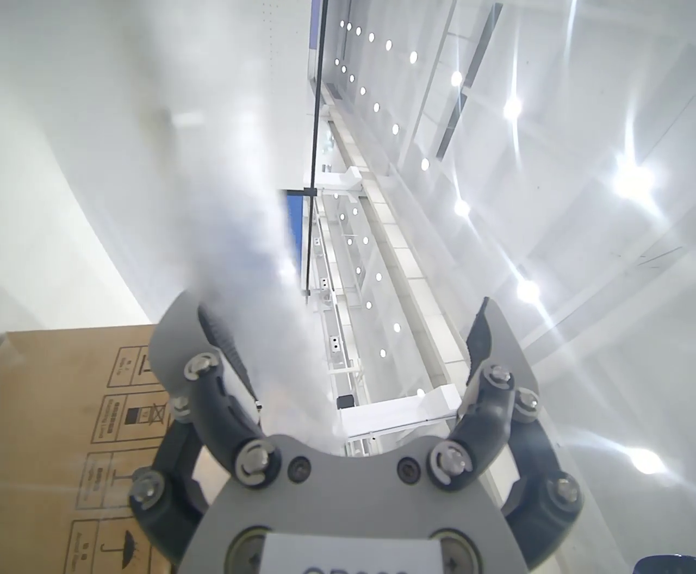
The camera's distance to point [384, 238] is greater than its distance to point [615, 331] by 3.78 m.
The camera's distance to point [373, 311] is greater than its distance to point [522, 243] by 2.75 m.
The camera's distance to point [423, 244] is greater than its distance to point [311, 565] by 6.55 m.
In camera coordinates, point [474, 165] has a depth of 5.22 m.
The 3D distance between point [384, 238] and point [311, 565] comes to 7.44 m.
